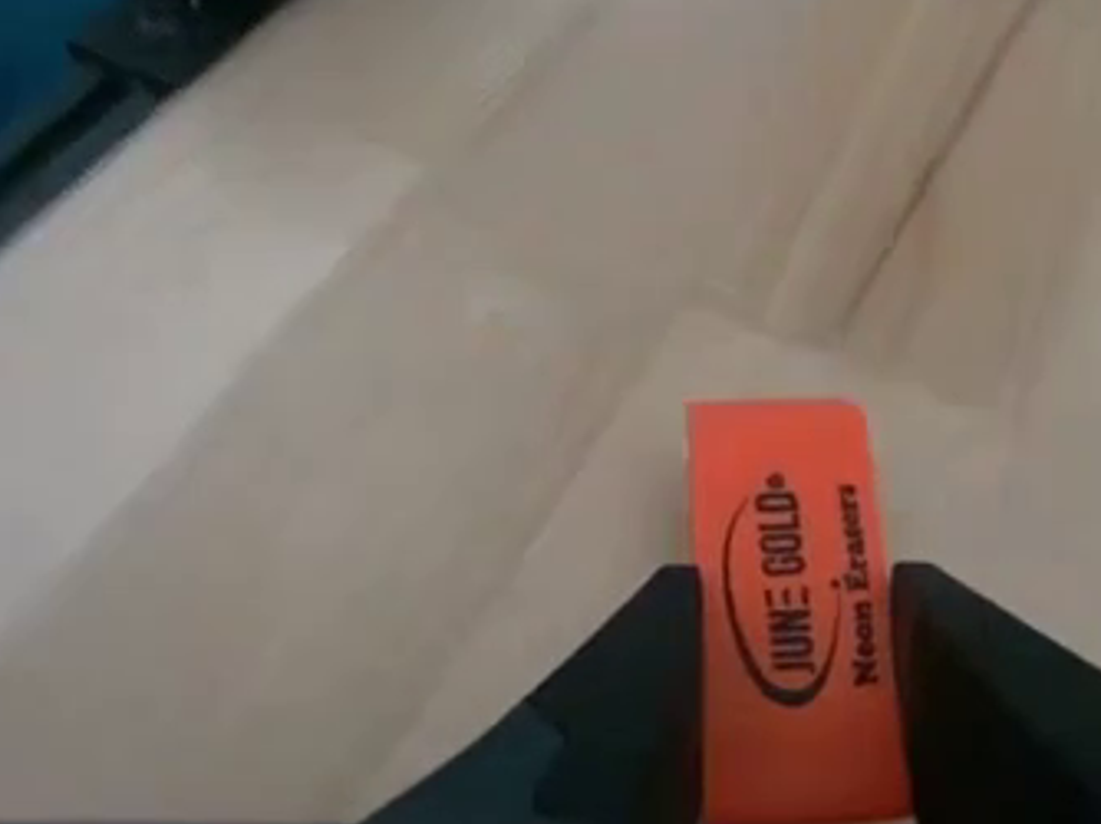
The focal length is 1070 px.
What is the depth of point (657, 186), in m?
0.16
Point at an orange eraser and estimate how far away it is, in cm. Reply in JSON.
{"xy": [802, 713], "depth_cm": 9.9}
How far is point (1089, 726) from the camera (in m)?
0.07
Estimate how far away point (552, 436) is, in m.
0.14
